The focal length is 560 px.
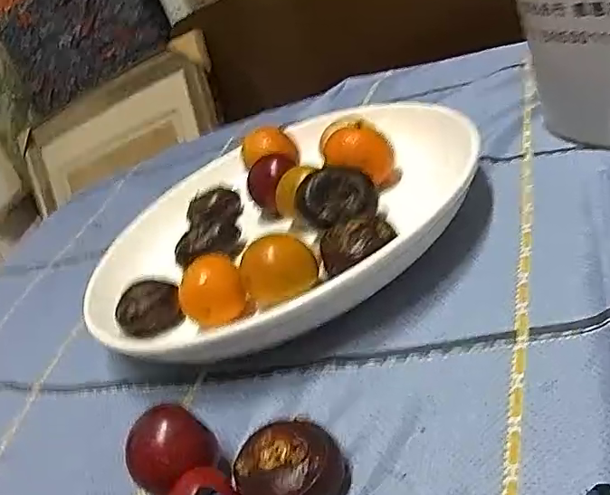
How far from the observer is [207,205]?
0.399 m

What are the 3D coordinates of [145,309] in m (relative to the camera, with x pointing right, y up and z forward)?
(-0.089, -0.032, 0.298)

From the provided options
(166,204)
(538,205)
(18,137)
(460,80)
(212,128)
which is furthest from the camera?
(18,137)

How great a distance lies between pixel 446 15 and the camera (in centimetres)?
102.5

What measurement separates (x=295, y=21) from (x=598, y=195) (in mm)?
987

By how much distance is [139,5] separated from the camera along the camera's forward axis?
129.7cm

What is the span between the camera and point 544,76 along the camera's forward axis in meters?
0.330

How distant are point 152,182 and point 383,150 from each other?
1.152ft

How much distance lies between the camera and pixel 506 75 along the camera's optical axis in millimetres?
461

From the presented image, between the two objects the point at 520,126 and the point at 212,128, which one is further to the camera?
the point at 212,128

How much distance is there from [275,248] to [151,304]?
0.083m

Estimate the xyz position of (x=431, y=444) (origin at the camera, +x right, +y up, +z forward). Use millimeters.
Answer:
(44, -70, 185)

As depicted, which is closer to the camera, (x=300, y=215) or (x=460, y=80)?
(x=300, y=215)

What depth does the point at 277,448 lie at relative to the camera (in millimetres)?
186

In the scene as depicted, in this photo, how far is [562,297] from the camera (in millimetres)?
217

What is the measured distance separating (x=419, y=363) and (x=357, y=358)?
0.030 meters

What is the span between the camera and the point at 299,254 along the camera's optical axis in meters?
0.266

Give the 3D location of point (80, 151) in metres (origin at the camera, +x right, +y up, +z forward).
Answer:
(-0.602, 0.271, 1.392)

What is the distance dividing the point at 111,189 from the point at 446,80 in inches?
16.49

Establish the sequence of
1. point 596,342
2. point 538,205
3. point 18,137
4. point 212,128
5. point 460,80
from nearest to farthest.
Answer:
point 596,342 < point 538,205 < point 460,80 < point 212,128 < point 18,137

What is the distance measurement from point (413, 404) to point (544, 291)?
0.079 metres

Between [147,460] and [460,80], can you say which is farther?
[460,80]

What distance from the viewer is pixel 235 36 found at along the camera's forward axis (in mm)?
1177
